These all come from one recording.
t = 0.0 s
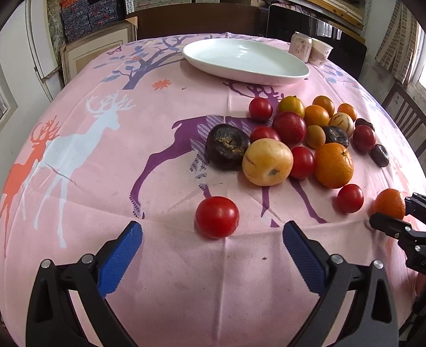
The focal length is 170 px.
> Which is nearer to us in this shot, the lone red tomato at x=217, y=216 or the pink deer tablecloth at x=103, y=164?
The lone red tomato.
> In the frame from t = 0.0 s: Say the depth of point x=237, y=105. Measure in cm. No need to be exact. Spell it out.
Twenty-one centimetres.
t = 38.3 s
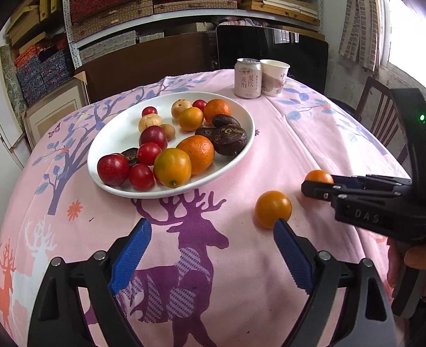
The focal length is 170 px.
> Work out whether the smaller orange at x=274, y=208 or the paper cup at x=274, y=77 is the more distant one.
The paper cup.
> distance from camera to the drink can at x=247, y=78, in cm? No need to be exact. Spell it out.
Thirty-three centimetres.
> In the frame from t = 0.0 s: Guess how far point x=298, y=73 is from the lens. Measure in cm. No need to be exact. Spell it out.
Twenty-seven centimetres.
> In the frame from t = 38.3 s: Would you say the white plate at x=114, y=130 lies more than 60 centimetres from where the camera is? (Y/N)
N.
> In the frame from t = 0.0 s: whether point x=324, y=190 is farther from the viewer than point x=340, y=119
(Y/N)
N.
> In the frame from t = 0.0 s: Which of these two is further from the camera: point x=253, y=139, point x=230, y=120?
Point x=230, y=120.
